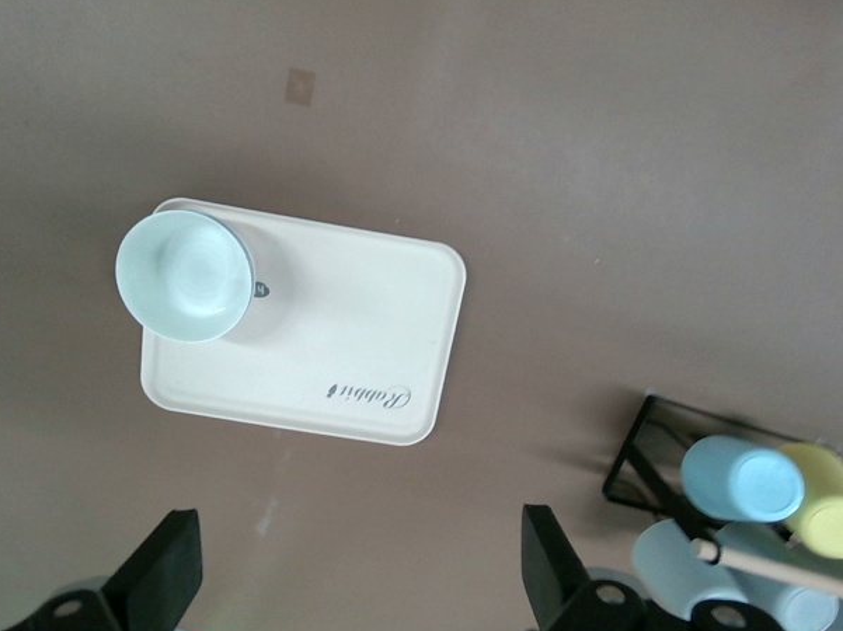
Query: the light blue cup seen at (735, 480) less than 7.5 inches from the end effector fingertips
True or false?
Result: false
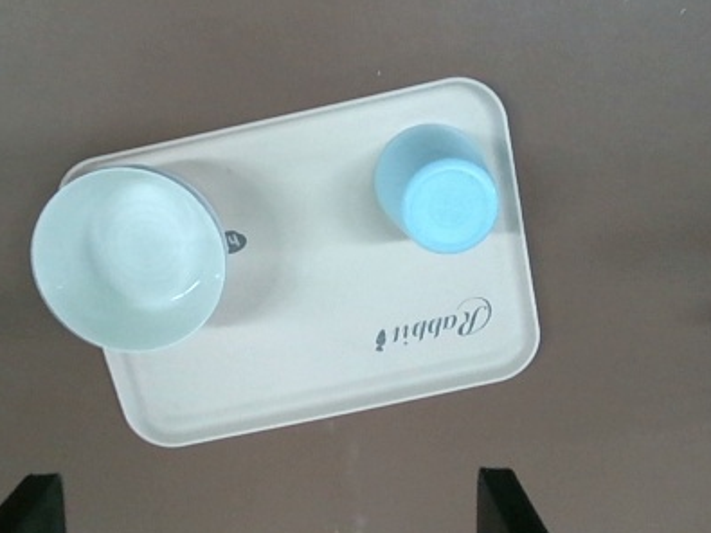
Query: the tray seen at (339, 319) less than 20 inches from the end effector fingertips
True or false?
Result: true
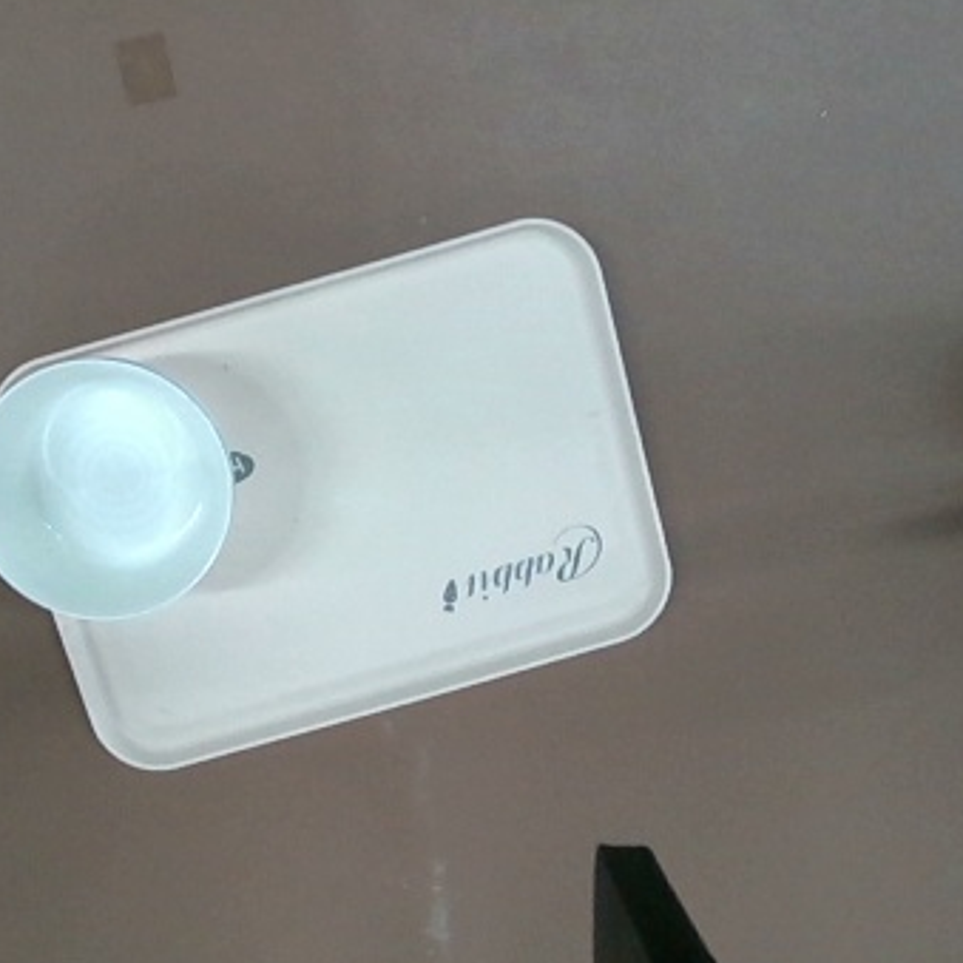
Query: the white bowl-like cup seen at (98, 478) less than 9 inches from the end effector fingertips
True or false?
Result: false
